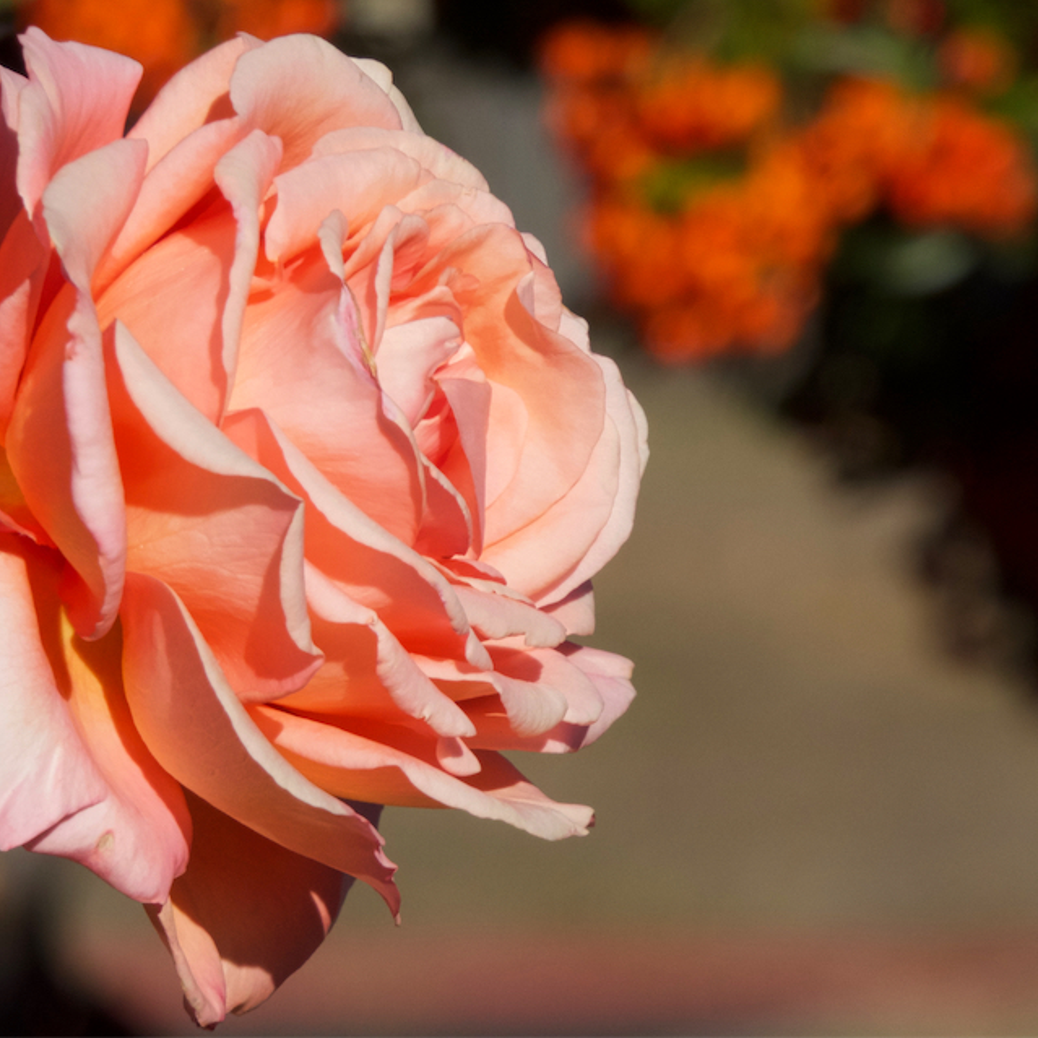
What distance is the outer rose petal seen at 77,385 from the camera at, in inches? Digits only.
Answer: 8.0
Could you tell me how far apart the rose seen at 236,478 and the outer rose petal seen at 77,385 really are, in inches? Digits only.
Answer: 0.8
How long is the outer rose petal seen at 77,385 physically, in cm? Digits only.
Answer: 5.0
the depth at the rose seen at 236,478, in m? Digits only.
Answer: 0.210
